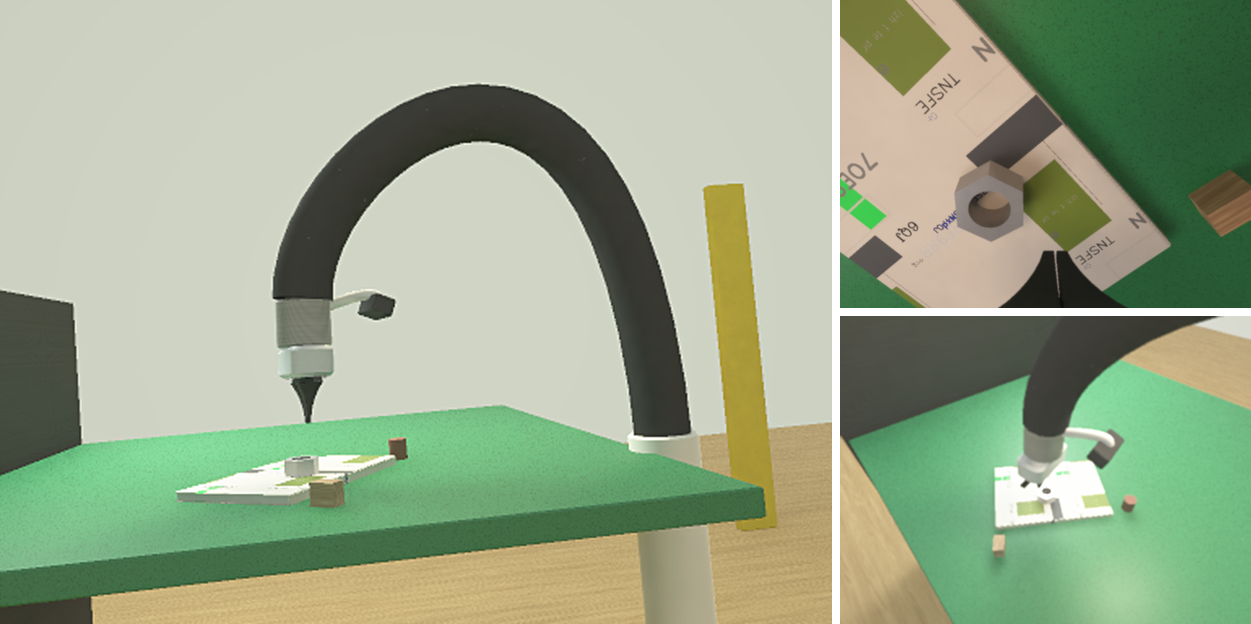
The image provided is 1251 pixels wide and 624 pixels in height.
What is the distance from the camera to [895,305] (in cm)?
25.9

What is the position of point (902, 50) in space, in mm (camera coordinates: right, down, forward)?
(-75, -55, 179)

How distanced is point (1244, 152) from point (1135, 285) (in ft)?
0.41

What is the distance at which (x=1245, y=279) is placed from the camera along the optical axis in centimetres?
27.1

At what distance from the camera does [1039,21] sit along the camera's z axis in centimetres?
19.0

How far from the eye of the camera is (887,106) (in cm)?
19.0

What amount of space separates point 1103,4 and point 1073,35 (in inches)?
0.88

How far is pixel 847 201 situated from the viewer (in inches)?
8.29

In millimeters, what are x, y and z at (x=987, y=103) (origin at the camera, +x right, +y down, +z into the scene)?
(-33, -29, 193)

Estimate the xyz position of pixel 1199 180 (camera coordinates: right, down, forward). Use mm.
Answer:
(102, 18, 235)

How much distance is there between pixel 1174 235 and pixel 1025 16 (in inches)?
7.09

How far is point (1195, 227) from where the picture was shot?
249 millimetres

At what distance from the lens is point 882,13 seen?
0.564 ft

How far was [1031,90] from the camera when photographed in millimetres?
192

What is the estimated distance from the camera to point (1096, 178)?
0.709 feet
